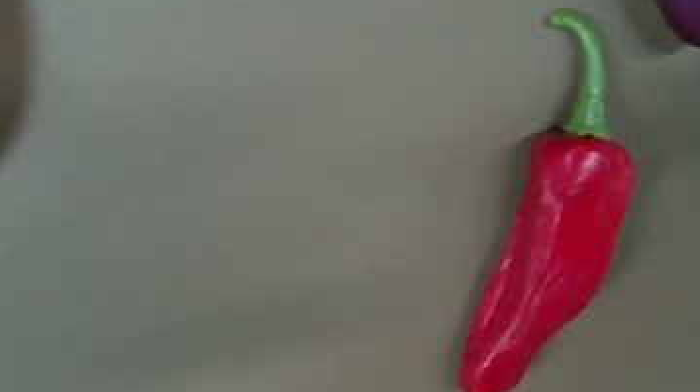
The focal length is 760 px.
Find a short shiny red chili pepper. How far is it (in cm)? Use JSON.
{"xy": [573, 206], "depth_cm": 29.4}
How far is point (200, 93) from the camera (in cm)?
31.8
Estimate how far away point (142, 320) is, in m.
0.367
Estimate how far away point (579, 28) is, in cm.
29.4
